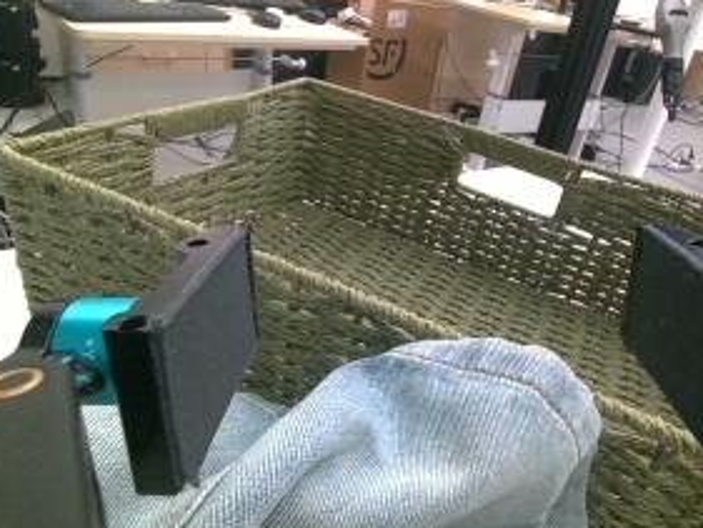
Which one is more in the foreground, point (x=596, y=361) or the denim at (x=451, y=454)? The denim at (x=451, y=454)
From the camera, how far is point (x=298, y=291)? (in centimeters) 20.6 cm
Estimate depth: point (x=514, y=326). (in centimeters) 37.9 cm
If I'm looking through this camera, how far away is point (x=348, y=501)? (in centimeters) 12.8 cm
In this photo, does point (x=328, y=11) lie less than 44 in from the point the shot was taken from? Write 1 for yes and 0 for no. 0
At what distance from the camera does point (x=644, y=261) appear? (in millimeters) 104 mm
